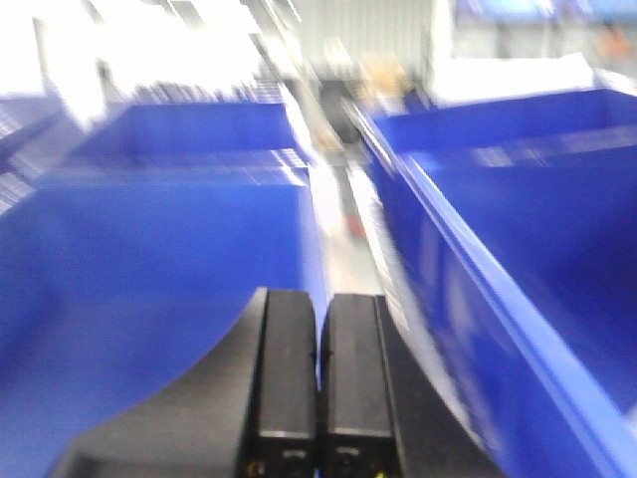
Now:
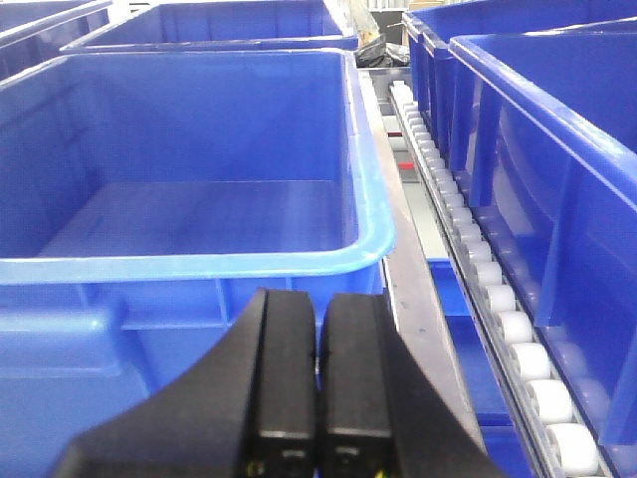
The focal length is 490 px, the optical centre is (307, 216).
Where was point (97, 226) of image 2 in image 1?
[54, 356]
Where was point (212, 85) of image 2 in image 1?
[177, 210]
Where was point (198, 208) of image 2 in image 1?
[159, 332]
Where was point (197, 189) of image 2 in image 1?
[159, 308]
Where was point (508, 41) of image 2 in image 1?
[454, 171]
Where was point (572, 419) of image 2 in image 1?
out of view
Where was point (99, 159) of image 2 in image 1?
[59, 280]
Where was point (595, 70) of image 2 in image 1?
[535, 196]
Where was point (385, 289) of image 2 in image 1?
hidden
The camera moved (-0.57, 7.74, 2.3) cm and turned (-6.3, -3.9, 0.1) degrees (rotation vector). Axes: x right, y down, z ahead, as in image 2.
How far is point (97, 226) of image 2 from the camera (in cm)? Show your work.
Match in image 1: (54, 356)
Lens distortion: small
Without the rotation = (54, 356) rotated by (6.3, 3.9, -0.1) degrees = (101, 296)
Disparity in y = 296 - 226 = 70 px
Pixels from centre = 296 - 216 = 80 px
Depth = (focal length · move down - pixels from centre · move ahead) / disparity = (490 · 7.74 - 80 · 2.3) / 70 = (3792.6 - 184) / 70 = 3608.6 / 70 = 51.6 cm
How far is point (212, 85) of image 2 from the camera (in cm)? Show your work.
Match in image 1: (177, 210)
Lens distortion: small
Without the rotation = (177, 210) rotated by (6.3, 3.9, -0.1) degrees = (211, 157)
Disparity in y = 157 - 85 = 72 px
Pixels from centre = 157 - 216 = -59 px
Depth = (focal length · move down - pixels from centre · move ahead) / disparity = (490 · 7.74 - (-59) · 2.3) / 72 = (3792.6 - (-135.7)) / 72 = 3928.3 / 72 = 54.6 cm
